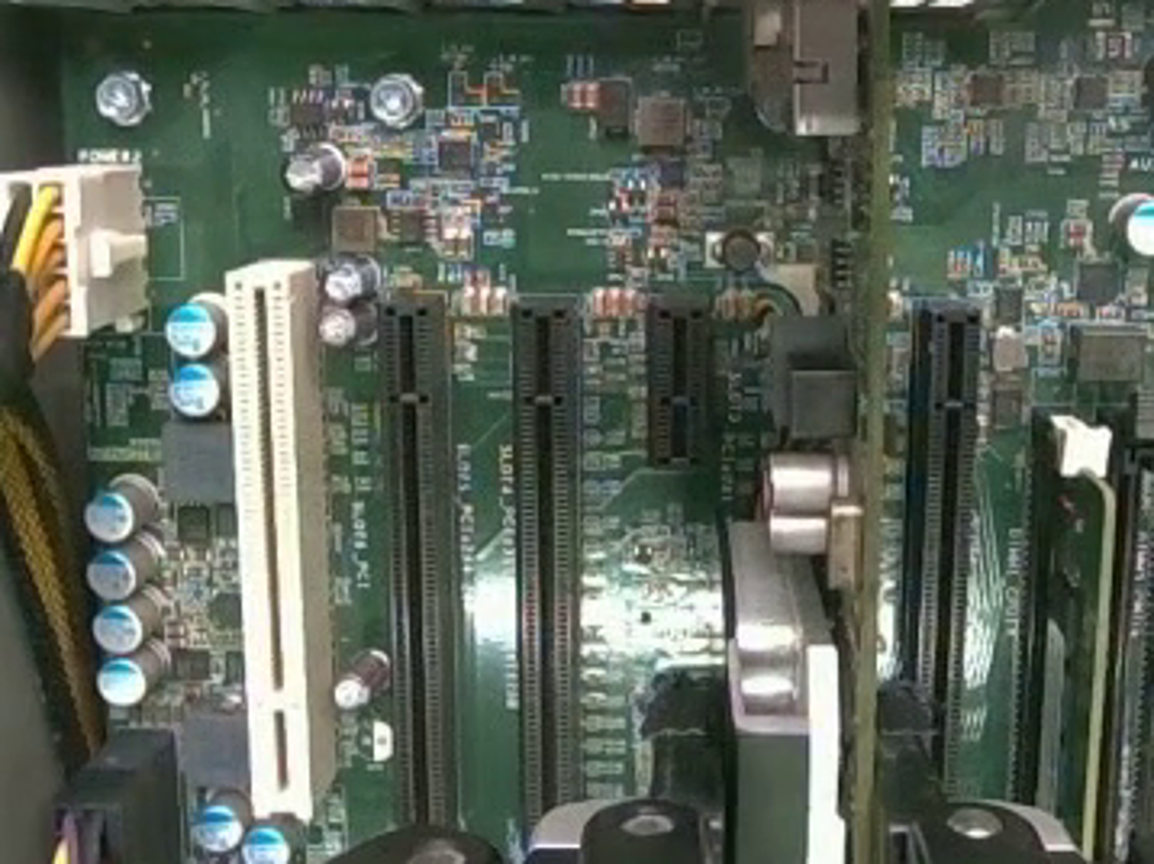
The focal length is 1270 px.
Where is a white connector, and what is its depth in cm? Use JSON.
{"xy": [101, 195], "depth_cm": 18.1}
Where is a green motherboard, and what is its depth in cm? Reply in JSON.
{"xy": [588, 224], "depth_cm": 19.6}
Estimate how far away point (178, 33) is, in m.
0.192
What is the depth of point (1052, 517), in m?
0.193
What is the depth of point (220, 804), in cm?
20.5
